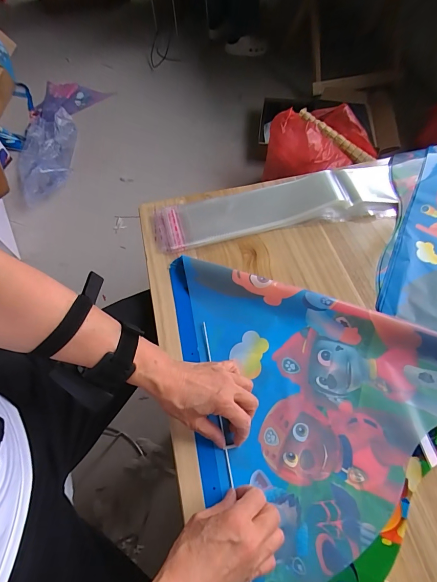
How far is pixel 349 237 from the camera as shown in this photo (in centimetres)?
55.3

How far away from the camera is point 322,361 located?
1.464 ft

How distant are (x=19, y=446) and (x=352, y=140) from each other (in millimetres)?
1219

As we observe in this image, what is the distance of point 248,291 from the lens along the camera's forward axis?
496 millimetres

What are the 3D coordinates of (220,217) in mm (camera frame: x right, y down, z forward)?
(3, -137, 582)

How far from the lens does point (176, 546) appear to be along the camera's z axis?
296 millimetres

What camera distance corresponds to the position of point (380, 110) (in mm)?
1402

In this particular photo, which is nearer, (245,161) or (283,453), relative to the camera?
(283,453)

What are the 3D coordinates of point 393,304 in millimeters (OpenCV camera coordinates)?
(268, 21, 480)

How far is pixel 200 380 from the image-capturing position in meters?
0.368

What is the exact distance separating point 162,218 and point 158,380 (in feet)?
1.134

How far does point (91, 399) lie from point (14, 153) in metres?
1.623

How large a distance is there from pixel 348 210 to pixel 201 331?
345mm

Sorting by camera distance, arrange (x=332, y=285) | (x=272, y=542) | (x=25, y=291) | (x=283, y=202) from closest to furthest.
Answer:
(x=25, y=291)
(x=272, y=542)
(x=332, y=285)
(x=283, y=202)

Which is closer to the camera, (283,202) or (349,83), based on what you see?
(283,202)

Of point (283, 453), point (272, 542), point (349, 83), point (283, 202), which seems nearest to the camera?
point (272, 542)

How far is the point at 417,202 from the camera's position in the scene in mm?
562

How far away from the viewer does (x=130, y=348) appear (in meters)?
0.331

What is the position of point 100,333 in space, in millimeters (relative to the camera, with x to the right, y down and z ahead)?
(-118, 43, 313)

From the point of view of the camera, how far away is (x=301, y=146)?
1.050m

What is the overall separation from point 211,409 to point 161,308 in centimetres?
19.7

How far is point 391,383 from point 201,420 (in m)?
0.261

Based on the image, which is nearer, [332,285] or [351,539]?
[351,539]
